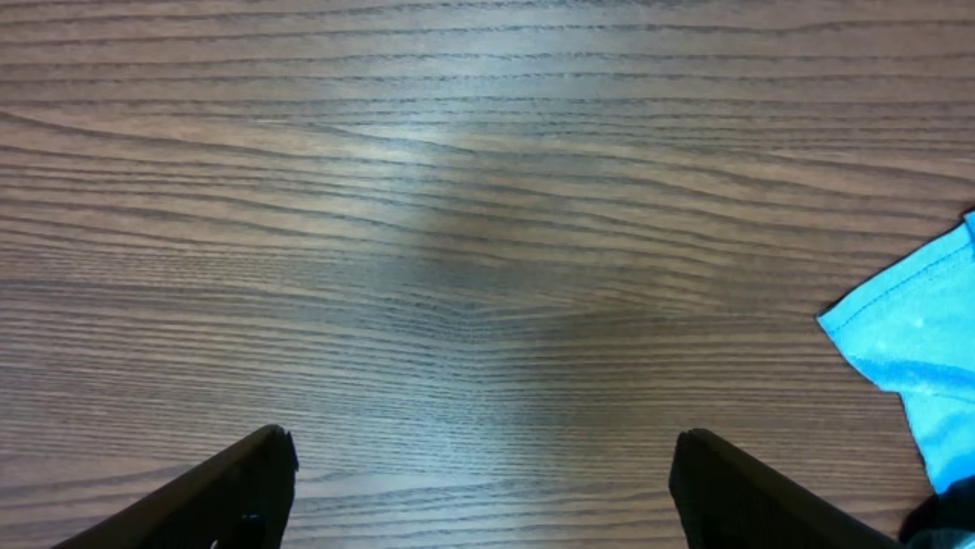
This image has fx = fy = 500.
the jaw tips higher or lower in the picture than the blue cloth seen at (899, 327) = lower
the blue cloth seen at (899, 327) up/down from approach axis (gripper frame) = down by 43mm
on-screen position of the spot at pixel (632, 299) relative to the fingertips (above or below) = above
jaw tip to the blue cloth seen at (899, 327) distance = 227mm
